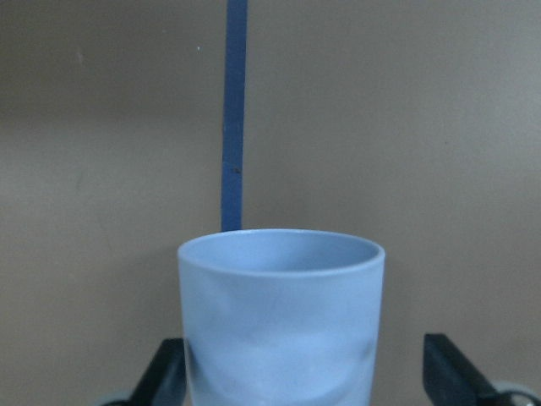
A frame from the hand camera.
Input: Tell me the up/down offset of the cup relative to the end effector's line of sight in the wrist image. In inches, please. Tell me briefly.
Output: 0.9 in up relative to the gripper axis.
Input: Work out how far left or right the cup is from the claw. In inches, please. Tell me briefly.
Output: Best guess: 0.3 in left.
